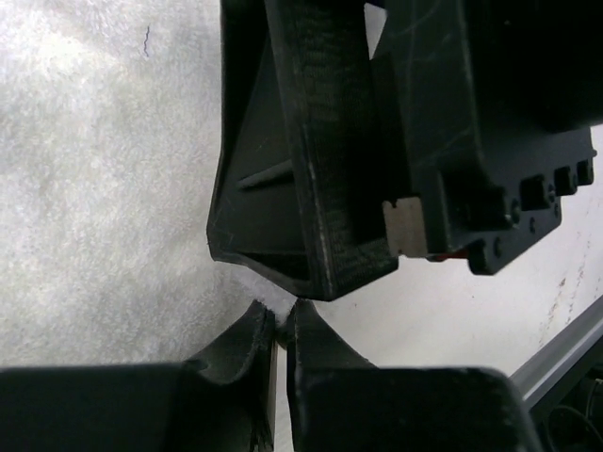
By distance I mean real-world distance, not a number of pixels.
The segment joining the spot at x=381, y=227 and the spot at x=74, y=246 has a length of 0.125 m.
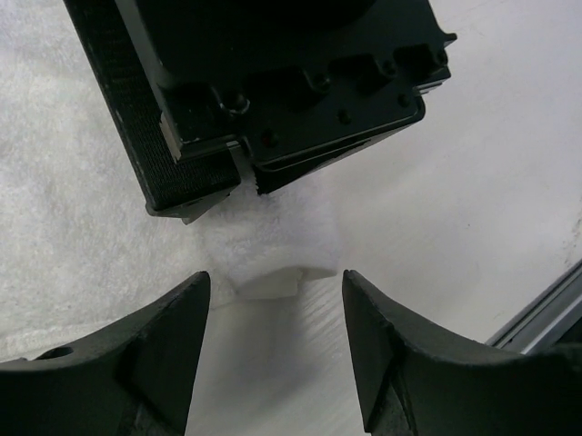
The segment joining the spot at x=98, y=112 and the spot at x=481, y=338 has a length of 0.248 m.
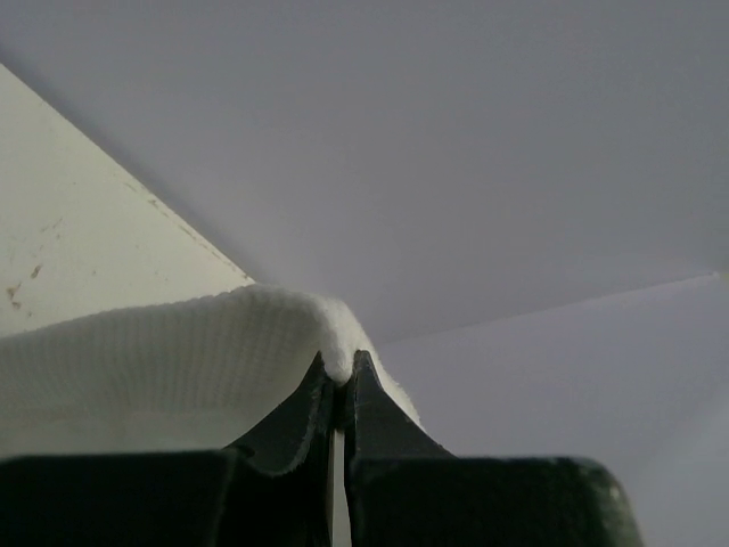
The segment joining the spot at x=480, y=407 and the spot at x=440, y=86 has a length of 0.767 m.
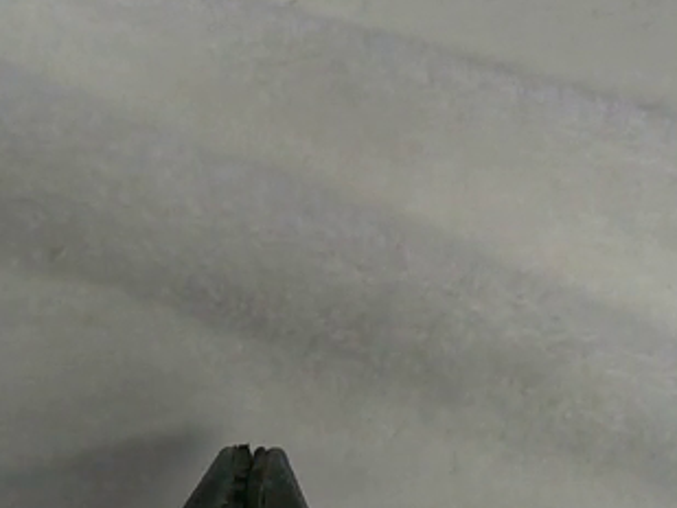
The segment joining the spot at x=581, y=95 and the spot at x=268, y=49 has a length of 0.082 m.
